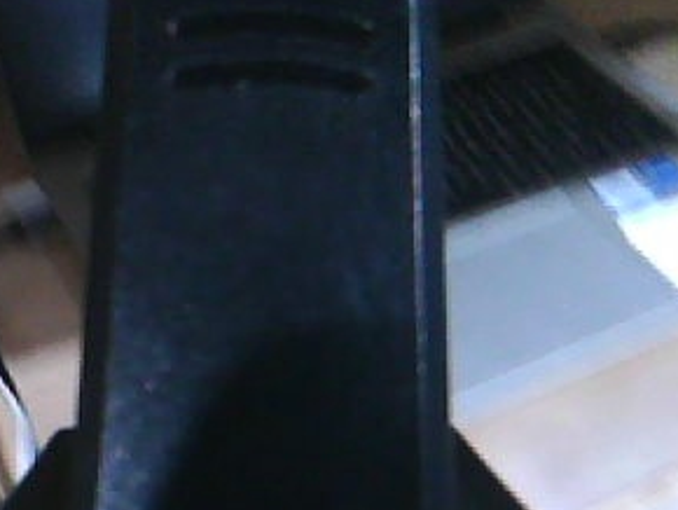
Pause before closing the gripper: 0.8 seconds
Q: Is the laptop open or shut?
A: Open
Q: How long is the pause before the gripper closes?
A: 0.8 seconds
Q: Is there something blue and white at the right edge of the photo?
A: Yes, there is something blue and white at the right edge.
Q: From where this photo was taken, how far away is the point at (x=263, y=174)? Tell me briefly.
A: Around 4.0 in.
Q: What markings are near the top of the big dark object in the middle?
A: Two slightly curved dark slots
